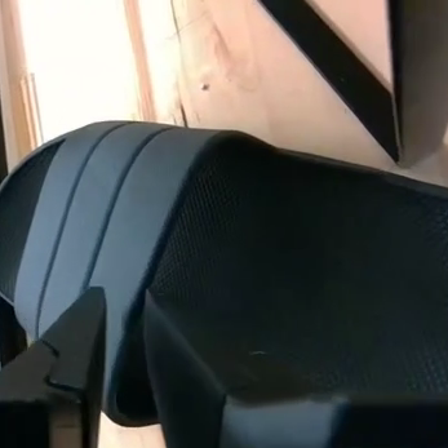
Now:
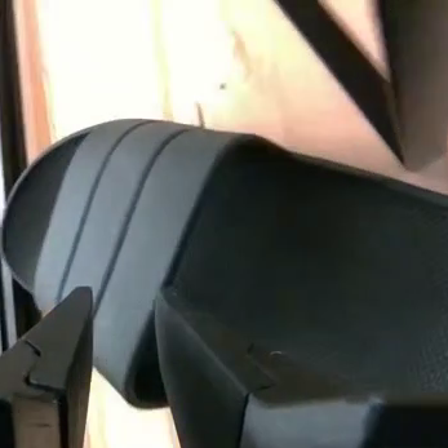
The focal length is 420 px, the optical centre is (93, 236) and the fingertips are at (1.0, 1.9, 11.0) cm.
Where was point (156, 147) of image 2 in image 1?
[135, 149]
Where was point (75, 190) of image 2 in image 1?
[53, 197]
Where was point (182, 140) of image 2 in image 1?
[161, 139]
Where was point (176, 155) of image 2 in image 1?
[155, 155]
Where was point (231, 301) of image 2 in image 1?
[216, 306]
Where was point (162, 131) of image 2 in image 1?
[140, 131]
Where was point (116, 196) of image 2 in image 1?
[94, 201]
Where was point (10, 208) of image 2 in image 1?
out of view
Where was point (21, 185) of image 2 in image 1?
[0, 195]
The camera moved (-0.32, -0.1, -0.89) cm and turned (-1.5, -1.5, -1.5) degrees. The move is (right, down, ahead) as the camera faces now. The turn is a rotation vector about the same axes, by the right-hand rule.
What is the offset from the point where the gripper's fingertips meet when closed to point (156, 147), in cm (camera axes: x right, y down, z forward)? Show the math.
Match in image 1: (135, 149)
Lens distortion: small
With the camera's turn undone = (135, 149) rotated by (1.5, 1.5, 1.5) degrees = (149, 138)
Parallax in y = 138 - 147 = -9 px, too small to triangulate
Depth ≈ 13.8 cm
Right of the camera = (x - centre x) × depth / focal length = (156 - 93) × 13.8 / 420 = 2.1 cm
Down from the camera = (y - centre y) × depth / focal length = (147 - 236) × 13.8 / 420 = -2.9 cm
Offset = (right, down, depth) - fingertips = (2.1, -2.9, 13.8) - (1.0, 1.9, 11.0) = (1.1, -4.8, 2.8) cm
Would closing now pinch that exact spot? no
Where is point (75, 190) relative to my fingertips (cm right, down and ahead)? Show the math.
Match in image 1: (53, 197)
Lens distortion: small
With the camera's turn undone = (53, 197) rotated by (1.5, 1.5, 1.5) degrees = (65, 185)
Parallax in x = 65 - 75 = -10 px
Pixels from centre = 65 - 93 = -28 px
Depth = (focal length × move right - pixels from centre × move ahead) / parallax = (420 × (-0.32) - (-28) × (-0.89)) / (-10) = (-134.4 - 24.92) / (-10) = -159.32 / (-10) = 15.9 cm
Right of the camera = (x - centre x) × depth / focal length = (75 - 93) × 15.9 / 420 = -0.7 cm
Down from the camera = (y - centre y) × depth / focal length = (190 - 236) × 15.9 / 420 = -1.7 cm
Offset = (right, down, depth) - fingertips = (-0.7, -1.7, 15.9) - (1.0, 1.9, 11.0) = (-1.7, -3.6, 4.9) cm
Would closing now pinch that exact spot? no
